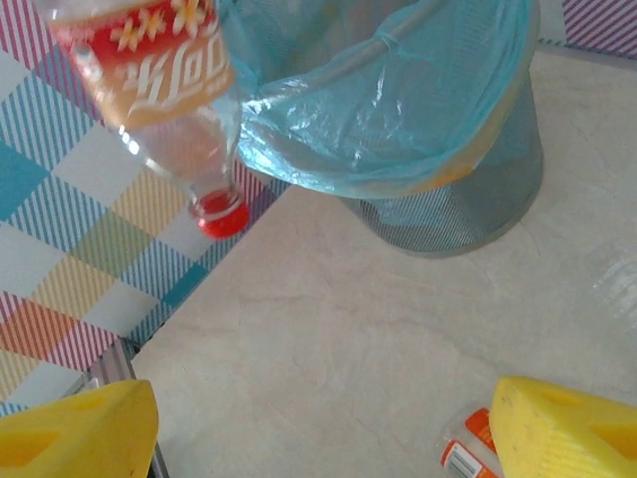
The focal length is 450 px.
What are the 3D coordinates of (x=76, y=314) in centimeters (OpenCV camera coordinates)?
(-37.1, 11.6, 67.3)

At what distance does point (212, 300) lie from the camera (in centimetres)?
65.4

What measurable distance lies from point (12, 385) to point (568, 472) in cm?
81.2

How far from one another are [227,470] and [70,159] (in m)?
0.43

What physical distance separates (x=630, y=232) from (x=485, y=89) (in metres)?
0.22

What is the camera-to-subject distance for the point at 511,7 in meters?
0.26

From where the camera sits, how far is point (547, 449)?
72 mm

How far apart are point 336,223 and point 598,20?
38.0cm

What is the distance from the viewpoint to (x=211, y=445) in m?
0.53

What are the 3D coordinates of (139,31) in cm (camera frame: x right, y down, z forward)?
(-6.7, -7.7, 16.2)

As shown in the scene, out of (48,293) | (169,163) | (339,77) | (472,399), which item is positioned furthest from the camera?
(48,293)

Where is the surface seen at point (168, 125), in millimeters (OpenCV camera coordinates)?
(-64, -49, 189)

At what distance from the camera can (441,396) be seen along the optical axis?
41.7 cm

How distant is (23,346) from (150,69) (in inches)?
25.54

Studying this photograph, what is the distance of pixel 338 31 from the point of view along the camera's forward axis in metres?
0.46

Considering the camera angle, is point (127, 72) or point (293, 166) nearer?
point (127, 72)

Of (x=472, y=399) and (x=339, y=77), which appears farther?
(x=472, y=399)

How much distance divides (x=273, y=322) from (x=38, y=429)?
0.51 m

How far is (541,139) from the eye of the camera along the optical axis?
1.619 ft

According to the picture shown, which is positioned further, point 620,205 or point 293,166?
point 620,205

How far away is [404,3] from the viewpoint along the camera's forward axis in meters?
0.43

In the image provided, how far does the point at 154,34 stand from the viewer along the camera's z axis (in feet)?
0.54

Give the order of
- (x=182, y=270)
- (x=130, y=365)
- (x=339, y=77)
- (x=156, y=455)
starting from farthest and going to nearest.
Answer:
(x=182, y=270), (x=130, y=365), (x=156, y=455), (x=339, y=77)
